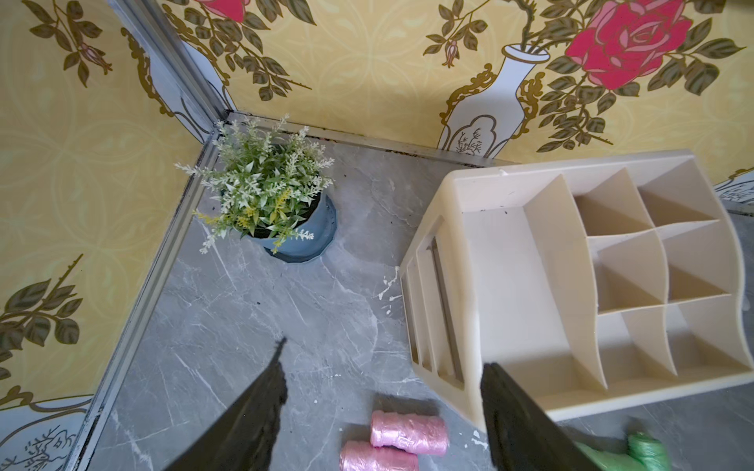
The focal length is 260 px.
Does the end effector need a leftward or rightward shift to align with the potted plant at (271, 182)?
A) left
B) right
A) left
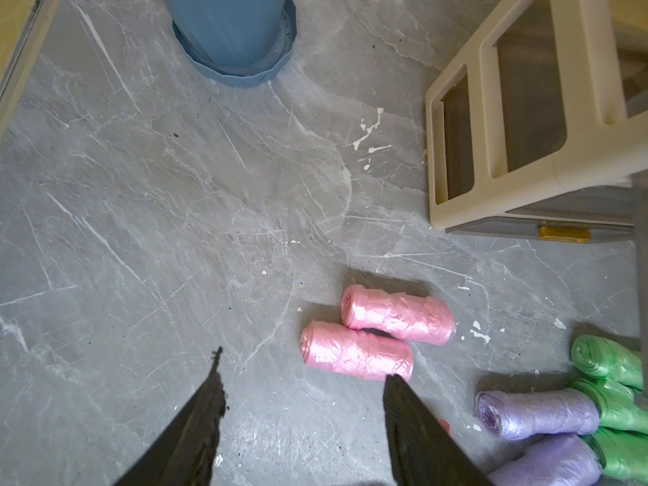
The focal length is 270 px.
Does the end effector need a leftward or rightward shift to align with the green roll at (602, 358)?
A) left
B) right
B) right
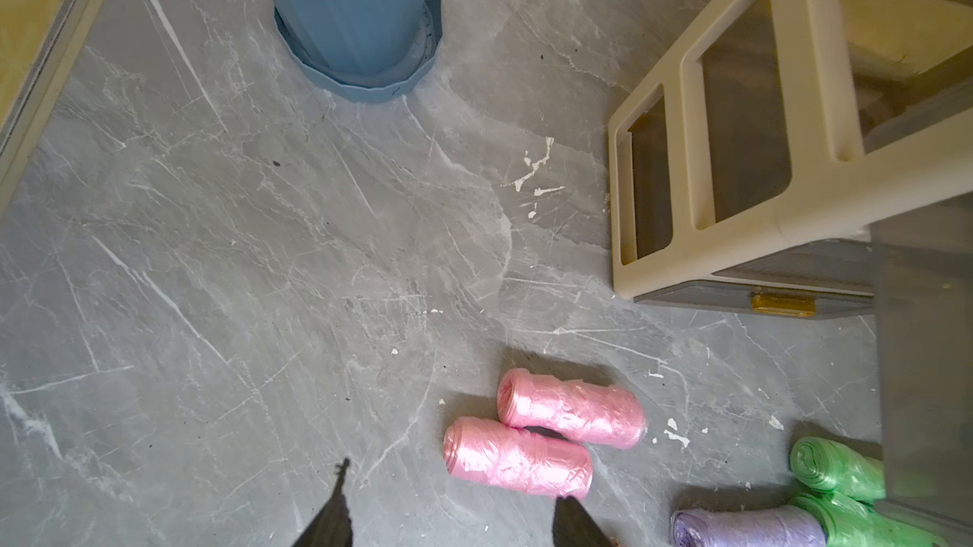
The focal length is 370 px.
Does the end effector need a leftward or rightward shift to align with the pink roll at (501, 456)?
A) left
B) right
B) right
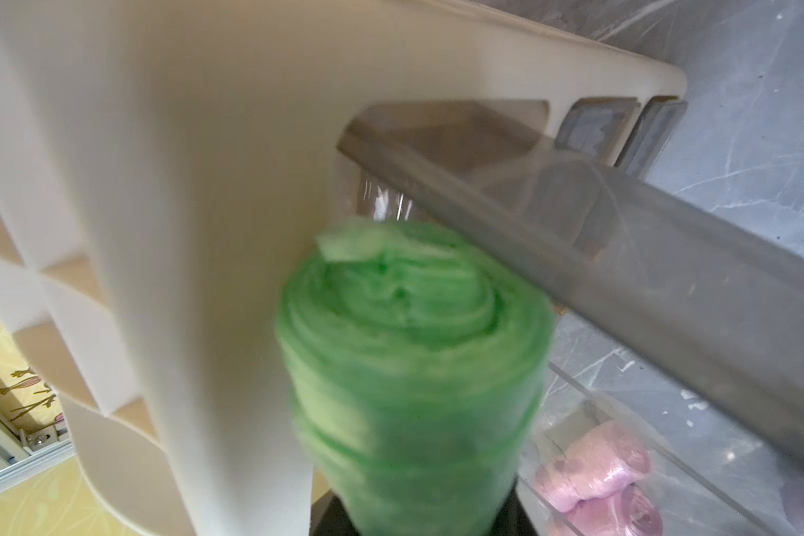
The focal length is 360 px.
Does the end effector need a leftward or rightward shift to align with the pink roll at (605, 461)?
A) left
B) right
B) right
